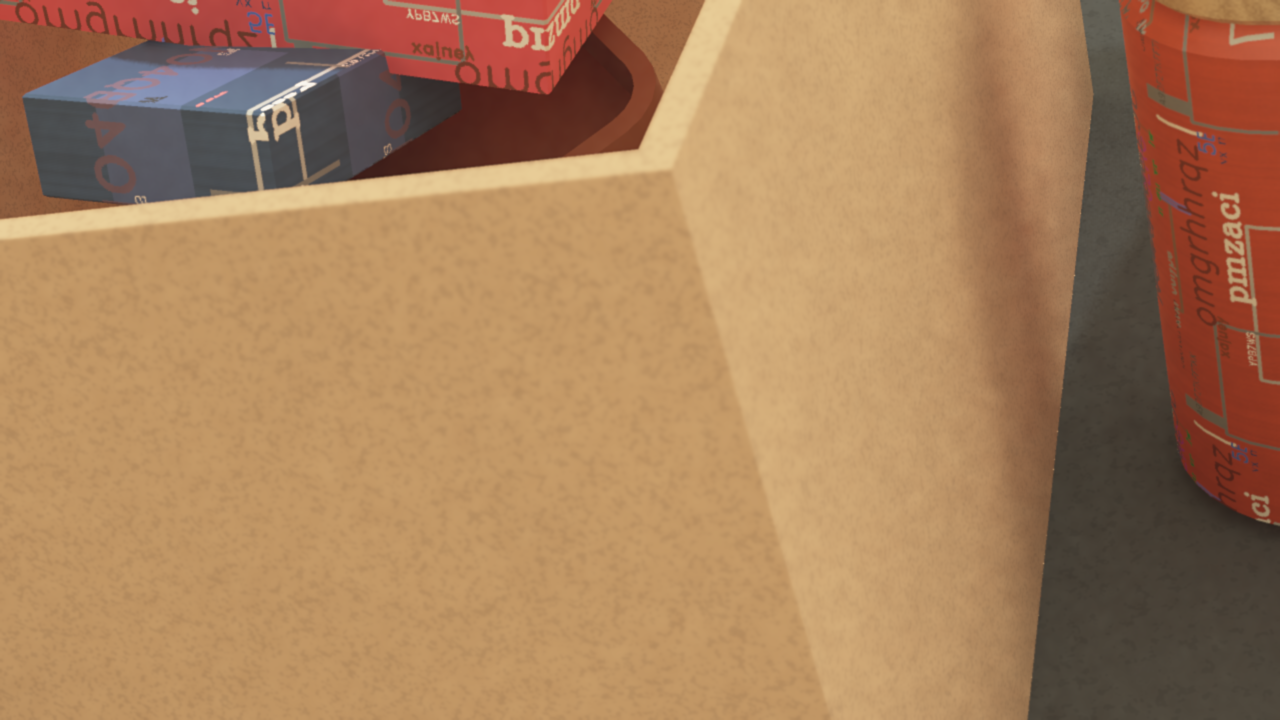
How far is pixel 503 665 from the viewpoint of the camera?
28.1 centimetres

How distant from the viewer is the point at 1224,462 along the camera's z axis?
0.453m

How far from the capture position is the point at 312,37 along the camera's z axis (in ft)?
1.642

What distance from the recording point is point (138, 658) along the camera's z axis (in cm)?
30.0

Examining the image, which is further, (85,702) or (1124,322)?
(1124,322)

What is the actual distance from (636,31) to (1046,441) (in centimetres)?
24.7

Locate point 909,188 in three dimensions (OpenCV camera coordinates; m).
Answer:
(0.049, -0.031, 0.347)

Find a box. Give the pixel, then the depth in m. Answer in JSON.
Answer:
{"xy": [224, 121], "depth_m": 0.458}

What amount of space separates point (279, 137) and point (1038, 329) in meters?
0.196

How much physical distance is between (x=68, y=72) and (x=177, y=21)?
10.4 cm

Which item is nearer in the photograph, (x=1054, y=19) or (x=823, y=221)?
(x=823, y=221)

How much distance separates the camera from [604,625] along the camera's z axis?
0.887ft

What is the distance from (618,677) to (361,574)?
4.0cm

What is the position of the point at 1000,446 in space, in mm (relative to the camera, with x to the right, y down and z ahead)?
(79, 19, 422)

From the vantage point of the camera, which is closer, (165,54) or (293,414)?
(293,414)

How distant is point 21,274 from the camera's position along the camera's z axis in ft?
0.837

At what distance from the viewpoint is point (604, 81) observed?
556mm

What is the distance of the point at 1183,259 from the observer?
1.400 feet
